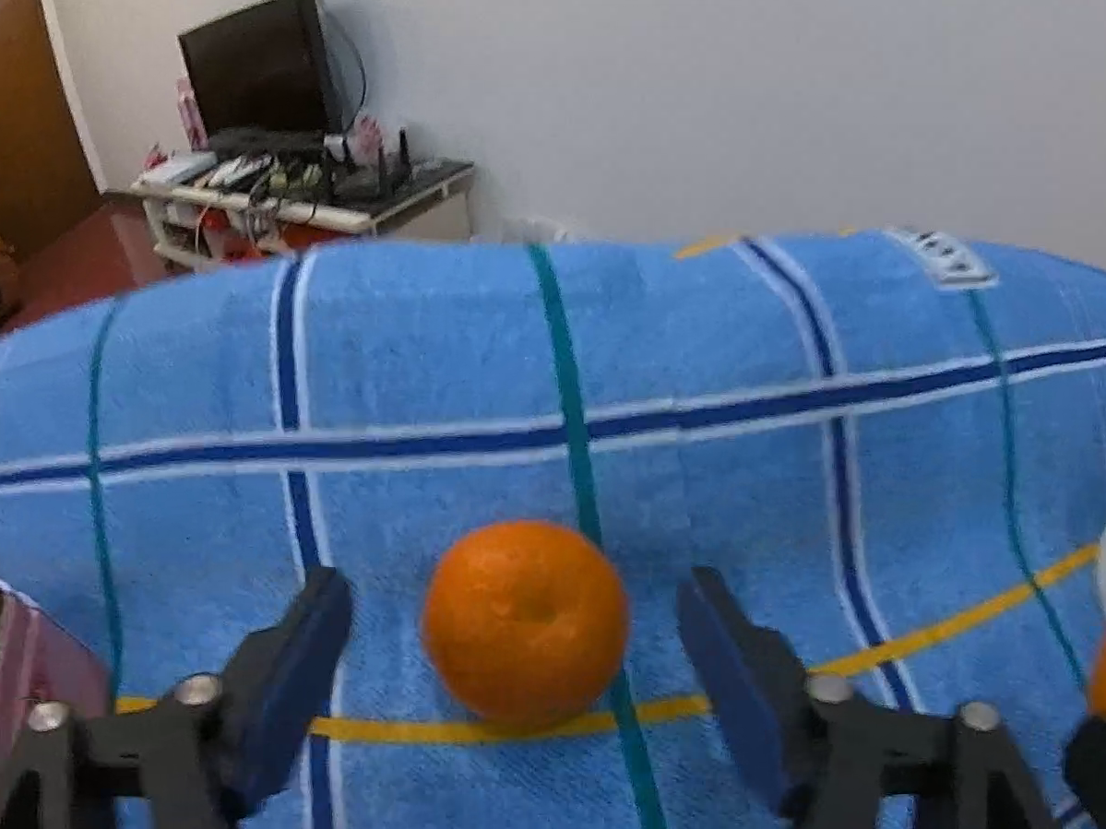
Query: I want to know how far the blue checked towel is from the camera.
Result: ~15.8 cm.
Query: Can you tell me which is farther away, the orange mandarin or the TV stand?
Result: The TV stand.
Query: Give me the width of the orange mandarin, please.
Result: ~4.9 cm.
